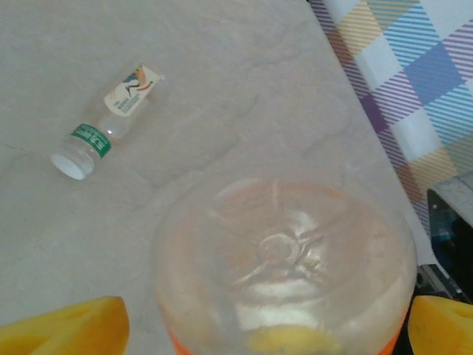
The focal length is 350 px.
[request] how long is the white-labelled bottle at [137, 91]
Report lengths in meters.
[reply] 0.159
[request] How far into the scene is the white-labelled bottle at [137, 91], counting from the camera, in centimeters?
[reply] 39.4
